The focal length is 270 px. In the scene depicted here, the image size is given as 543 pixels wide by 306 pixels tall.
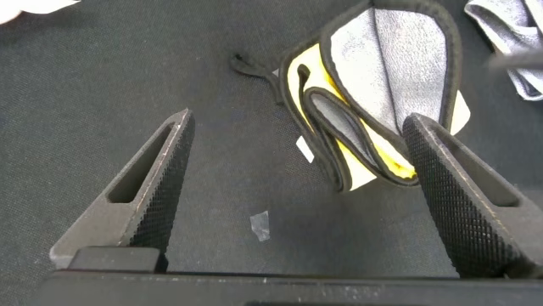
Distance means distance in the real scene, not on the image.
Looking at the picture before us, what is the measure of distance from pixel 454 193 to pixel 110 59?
276 millimetres

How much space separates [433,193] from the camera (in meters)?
0.102

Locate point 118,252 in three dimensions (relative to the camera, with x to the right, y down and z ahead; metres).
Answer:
(-0.036, 0.025, 0.067)

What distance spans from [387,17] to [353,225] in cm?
18.8

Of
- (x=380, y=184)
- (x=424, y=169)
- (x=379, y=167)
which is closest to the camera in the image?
(x=424, y=169)

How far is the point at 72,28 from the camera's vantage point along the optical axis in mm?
244

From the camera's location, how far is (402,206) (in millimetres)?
274

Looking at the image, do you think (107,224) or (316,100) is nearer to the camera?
(107,224)

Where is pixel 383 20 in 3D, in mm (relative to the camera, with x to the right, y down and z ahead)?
(97, -109, 226)

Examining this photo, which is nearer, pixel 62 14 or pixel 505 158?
pixel 62 14

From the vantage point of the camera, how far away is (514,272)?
2.69 inches

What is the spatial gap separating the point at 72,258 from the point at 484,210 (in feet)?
0.364

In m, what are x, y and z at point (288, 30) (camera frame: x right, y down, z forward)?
(0.022, -0.120, 0.270)

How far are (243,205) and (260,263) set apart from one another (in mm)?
56

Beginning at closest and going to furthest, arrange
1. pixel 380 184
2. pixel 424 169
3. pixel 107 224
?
pixel 107 224
pixel 424 169
pixel 380 184

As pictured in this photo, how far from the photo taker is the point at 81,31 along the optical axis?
0.803 feet

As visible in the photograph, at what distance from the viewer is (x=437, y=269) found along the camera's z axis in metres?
0.275

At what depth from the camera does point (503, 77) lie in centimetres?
29.6

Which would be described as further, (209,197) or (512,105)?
(512,105)

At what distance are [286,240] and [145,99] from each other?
0.184 metres

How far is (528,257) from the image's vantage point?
6.5cm

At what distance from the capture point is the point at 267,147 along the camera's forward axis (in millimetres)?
260

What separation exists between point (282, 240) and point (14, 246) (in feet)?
0.744
